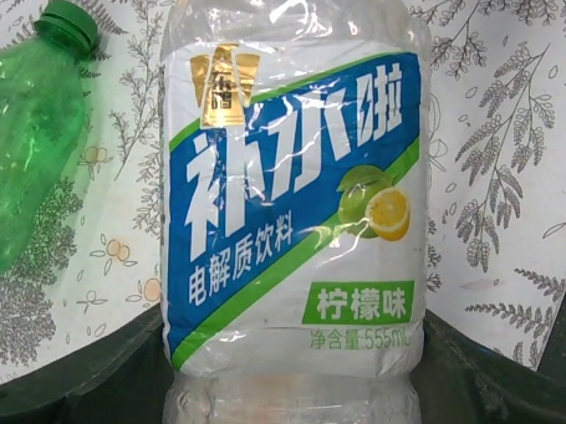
Question: Compared with pixel (173, 308), is pixel (137, 266) closer to the camera? Yes or no?
Answer: No

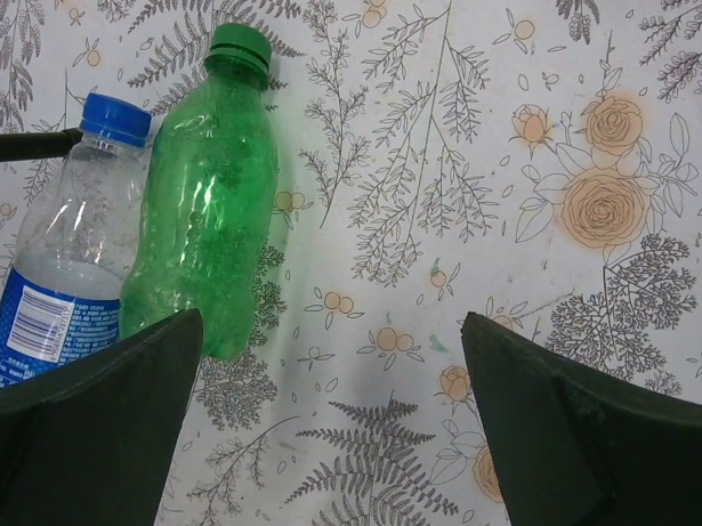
Question: Compared with pixel (429, 407), is pixel (243, 284) closer to the camera? Yes or no?
Answer: Yes

